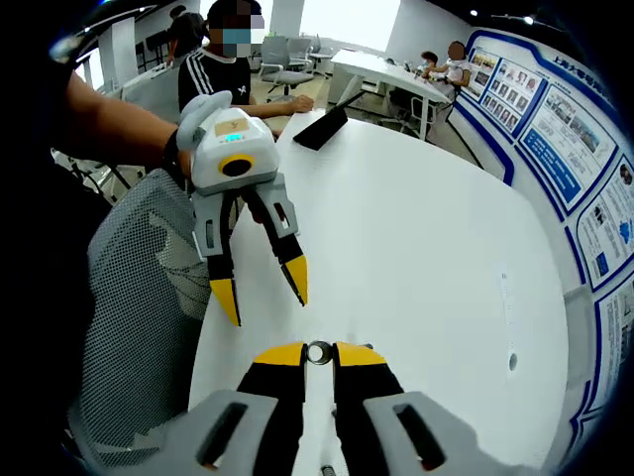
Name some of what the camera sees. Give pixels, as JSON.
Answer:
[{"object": "spring", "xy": [317, 351]}]

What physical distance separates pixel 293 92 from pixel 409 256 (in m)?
3.09

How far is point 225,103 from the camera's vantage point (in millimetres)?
129

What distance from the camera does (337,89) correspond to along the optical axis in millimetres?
2123

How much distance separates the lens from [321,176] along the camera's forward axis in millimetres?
411

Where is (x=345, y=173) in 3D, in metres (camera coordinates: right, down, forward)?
(0.052, -0.154, 0.427)

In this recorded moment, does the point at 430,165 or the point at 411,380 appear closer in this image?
the point at 411,380

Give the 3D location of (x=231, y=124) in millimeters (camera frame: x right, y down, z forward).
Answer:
(-66, -89, 125)

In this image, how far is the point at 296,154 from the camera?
440 millimetres

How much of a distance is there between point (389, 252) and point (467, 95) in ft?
13.12

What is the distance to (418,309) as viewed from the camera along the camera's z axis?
0.967 feet

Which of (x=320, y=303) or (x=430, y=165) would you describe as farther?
(x=430, y=165)

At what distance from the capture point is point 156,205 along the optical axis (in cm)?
19.2

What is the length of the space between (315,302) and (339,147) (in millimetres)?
382

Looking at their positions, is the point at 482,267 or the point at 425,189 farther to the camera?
the point at 425,189

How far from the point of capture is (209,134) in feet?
0.39

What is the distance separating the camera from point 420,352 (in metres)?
0.26

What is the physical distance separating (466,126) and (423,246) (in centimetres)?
353.3
